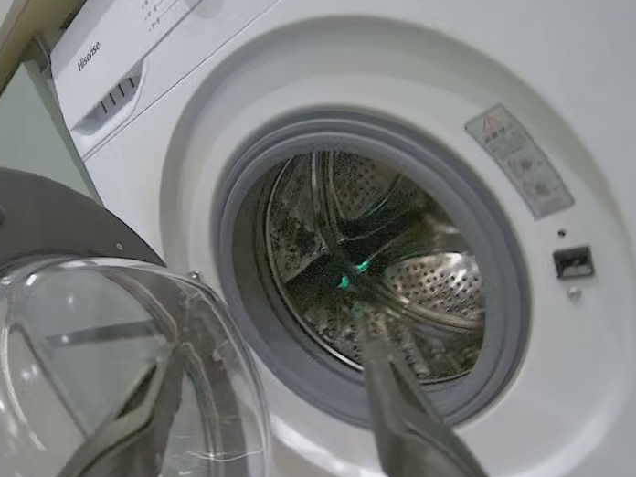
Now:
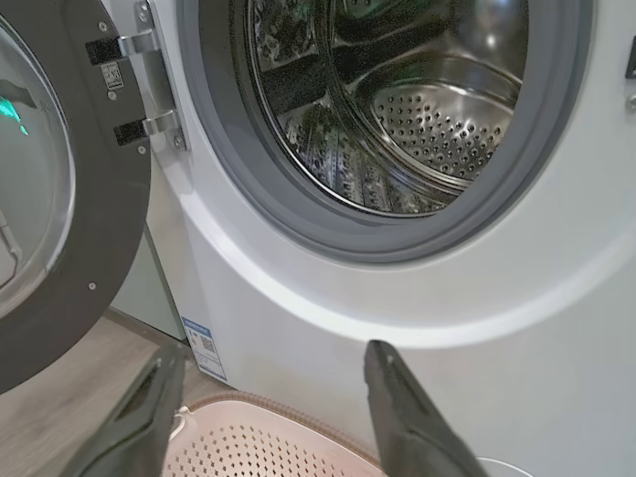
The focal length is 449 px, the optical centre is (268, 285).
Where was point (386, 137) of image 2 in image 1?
[404, 299]
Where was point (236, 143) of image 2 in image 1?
[280, 353]
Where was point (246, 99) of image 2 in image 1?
[280, 314]
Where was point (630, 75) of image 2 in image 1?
[562, 276]
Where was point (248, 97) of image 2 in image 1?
[282, 312]
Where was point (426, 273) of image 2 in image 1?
[470, 438]
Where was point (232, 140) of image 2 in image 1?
[277, 351]
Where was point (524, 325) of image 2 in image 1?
[569, 475]
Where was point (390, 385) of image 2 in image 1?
on the gripper
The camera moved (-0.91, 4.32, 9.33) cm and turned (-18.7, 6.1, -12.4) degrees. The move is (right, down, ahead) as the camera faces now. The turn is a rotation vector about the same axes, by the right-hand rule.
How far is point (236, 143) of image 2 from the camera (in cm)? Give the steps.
Match in image 1: (280, 353)
Lens distortion: small
Without the rotation = (280, 353) rotated by (18.7, -6.1, 12.4) degrees = (233, 202)
Parallax in y = 202 − 143 = 59 px
Pixels from centre = 202 − 285 = -83 px
Depth = (focal length × move down − pixels from centre × move ahead) ÷ parallax = (449 × 4.32 − (-83) × 9.33) ÷ 59 = (1939.68 − (-774.39)) ÷ 59 = 2714.07 ÷ 59 = 46.0 cm
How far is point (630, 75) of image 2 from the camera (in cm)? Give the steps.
Match in image 1: (562, 276)
Lens distortion: too large to triangulate
Depth ≈ 22.5 cm
